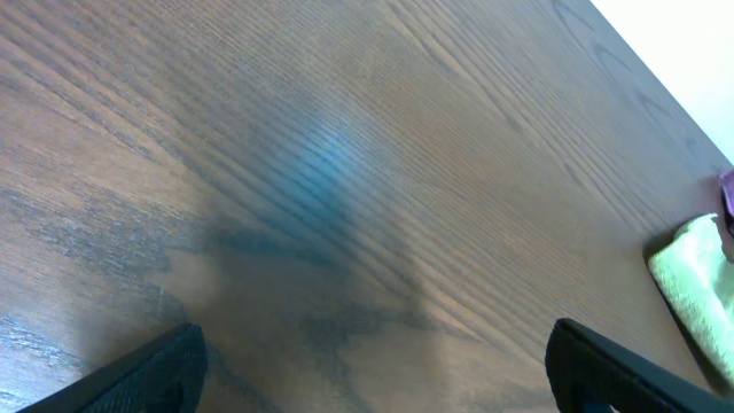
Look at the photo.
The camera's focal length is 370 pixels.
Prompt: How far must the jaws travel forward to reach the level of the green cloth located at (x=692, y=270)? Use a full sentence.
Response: The forward offset of the green cloth located at (x=692, y=270) from the gripper's fingertips along the tool axis is 231 millimeters.

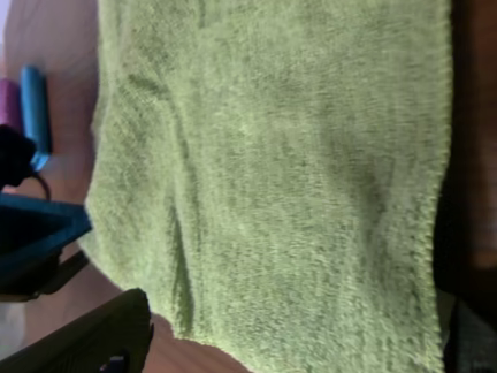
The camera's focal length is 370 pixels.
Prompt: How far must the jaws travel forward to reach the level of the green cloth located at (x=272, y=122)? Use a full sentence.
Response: The forward offset of the green cloth located at (x=272, y=122) from the gripper's fingertips along the tool axis is 65 millimeters.

